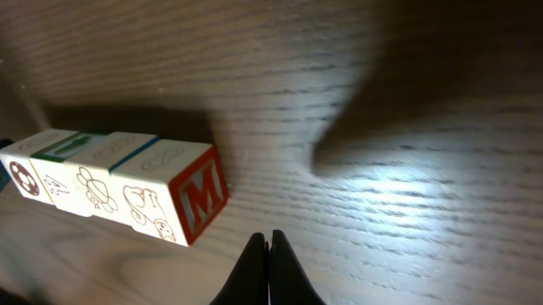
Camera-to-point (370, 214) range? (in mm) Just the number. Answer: 108
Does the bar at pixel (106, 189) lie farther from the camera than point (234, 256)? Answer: no
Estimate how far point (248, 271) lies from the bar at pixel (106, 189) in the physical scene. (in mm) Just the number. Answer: 78
